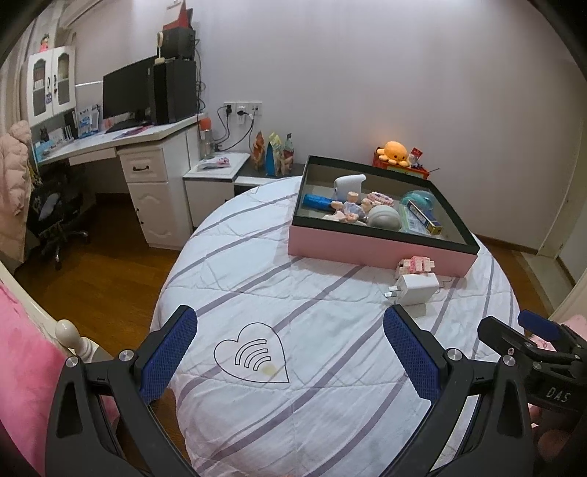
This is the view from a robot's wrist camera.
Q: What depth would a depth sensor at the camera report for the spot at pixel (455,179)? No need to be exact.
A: 130 centimeters.
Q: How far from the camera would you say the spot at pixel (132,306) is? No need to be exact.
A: 94 centimeters.
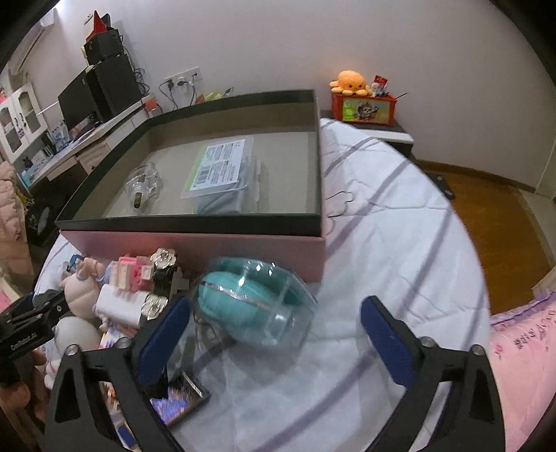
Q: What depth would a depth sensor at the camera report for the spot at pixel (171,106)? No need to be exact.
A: 106 centimeters.
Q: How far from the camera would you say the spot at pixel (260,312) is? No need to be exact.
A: 9 centimeters.
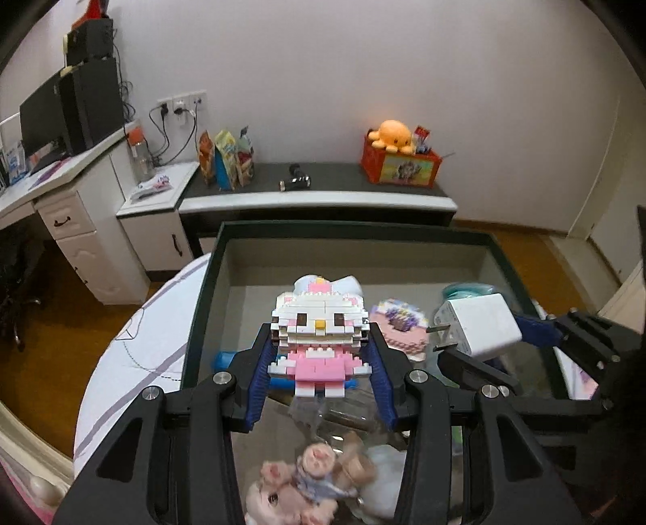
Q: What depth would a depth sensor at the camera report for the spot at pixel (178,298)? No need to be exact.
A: 21 centimeters.
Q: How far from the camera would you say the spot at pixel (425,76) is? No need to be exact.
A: 82 centimeters.
